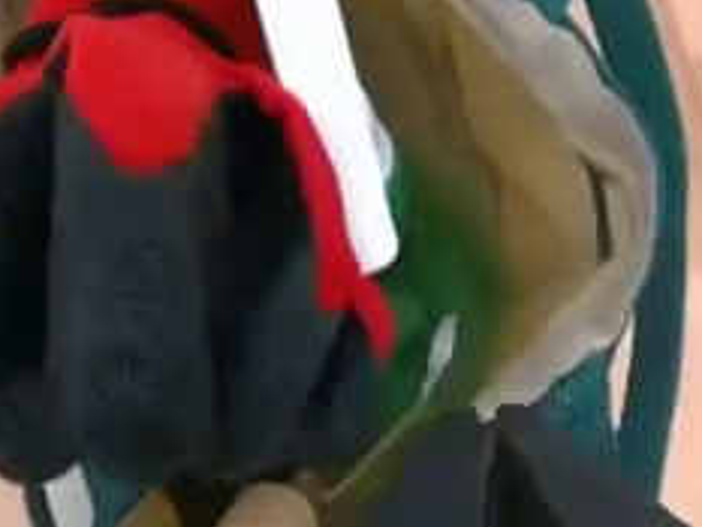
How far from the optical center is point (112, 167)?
10.8 cm

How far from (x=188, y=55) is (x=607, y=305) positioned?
8.1cm

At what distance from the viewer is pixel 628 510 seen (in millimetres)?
77

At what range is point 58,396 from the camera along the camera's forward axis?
10.1 centimetres

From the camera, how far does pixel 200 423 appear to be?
0.350ft

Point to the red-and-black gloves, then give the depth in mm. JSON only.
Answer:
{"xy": [91, 260], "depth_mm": 103}

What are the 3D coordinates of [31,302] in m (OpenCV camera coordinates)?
(-0.044, 0.005, 0.137)

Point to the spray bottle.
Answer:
[459,281]

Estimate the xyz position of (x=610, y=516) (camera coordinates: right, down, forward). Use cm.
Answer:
(2.0, 2.0, 7.6)

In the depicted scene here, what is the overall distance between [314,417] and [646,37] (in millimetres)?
101

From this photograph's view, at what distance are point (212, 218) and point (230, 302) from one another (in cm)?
1.1

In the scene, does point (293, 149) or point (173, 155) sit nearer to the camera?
point (173, 155)

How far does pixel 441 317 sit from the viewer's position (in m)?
0.243

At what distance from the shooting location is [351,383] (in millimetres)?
161

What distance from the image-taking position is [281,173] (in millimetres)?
145

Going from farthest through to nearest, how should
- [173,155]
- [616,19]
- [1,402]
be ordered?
[616,19] > [1,402] > [173,155]

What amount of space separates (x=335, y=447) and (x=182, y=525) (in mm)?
40

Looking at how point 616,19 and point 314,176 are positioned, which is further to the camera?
point 616,19

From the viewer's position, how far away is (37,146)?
139mm
